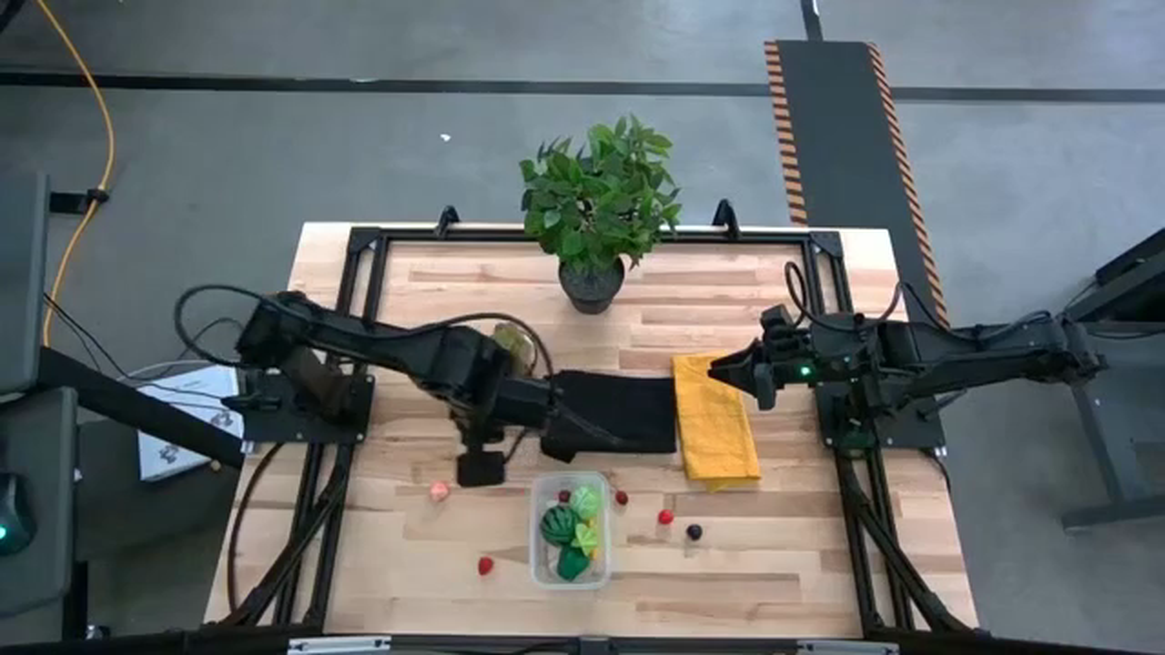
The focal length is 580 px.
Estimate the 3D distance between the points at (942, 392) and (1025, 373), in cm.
10.7
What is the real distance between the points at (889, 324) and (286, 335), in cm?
72.7
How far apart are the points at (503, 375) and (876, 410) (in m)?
0.605
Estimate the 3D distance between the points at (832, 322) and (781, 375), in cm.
11.6
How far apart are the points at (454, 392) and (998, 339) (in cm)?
67.8
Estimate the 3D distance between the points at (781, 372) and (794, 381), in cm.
2.4
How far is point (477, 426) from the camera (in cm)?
72.4
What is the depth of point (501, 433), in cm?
76.6
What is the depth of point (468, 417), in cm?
69.2
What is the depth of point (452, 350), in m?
0.587
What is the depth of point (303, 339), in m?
0.612
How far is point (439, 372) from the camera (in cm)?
57.7
